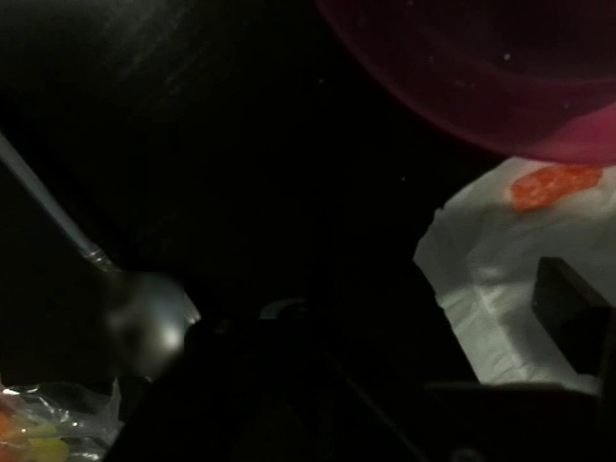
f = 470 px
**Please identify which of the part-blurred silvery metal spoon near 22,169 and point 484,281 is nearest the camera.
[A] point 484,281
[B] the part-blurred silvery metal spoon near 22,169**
B

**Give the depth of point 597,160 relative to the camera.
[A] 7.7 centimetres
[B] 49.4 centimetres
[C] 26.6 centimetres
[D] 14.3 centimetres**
D

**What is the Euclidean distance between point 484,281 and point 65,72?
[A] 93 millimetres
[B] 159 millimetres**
B

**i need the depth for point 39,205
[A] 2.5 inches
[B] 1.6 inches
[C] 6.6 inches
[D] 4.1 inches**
C

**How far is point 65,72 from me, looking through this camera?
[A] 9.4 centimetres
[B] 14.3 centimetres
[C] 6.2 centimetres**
B

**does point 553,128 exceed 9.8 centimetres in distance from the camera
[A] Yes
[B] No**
A

